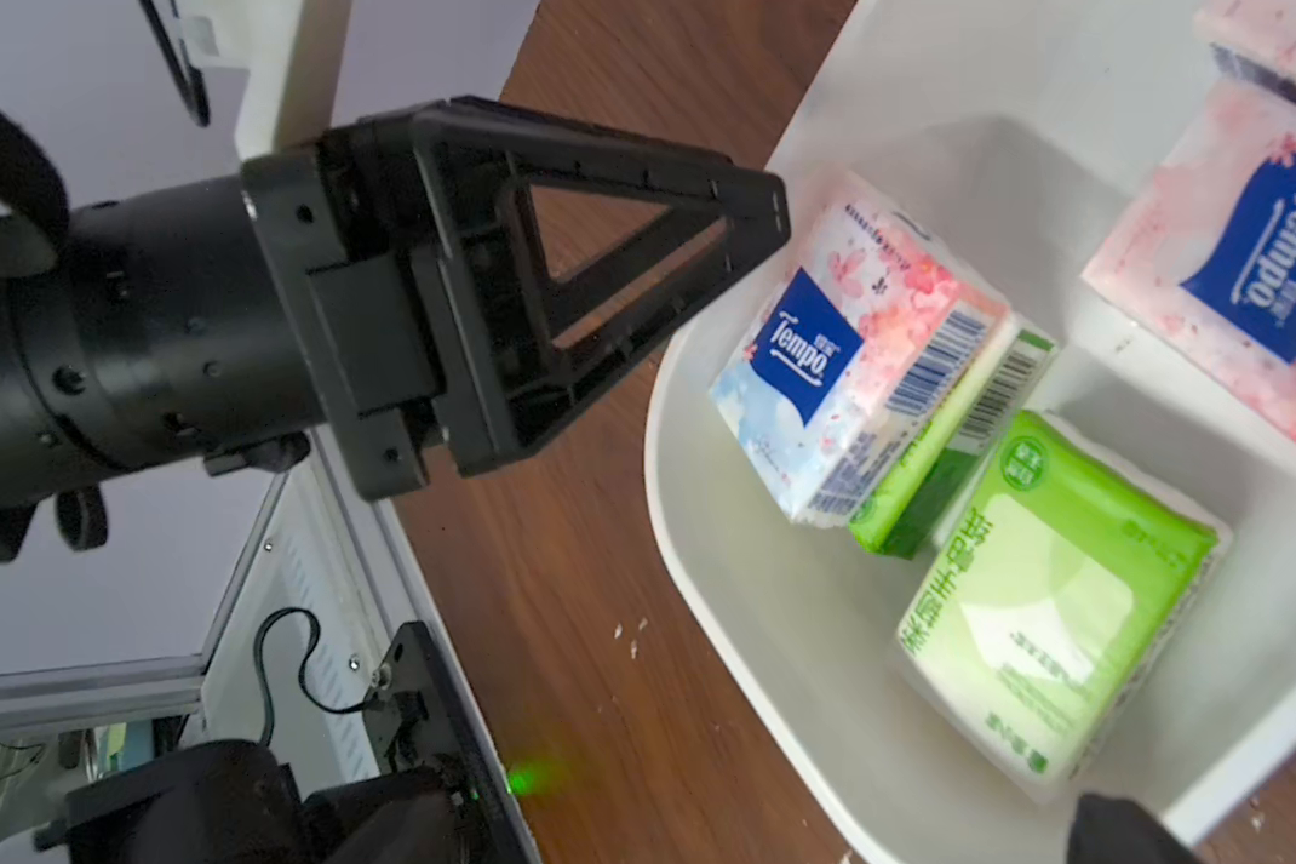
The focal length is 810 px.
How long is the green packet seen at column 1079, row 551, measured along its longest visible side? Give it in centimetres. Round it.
around 7 centimetres

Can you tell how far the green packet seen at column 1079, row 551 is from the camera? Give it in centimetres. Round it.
Roughly 19 centimetres.

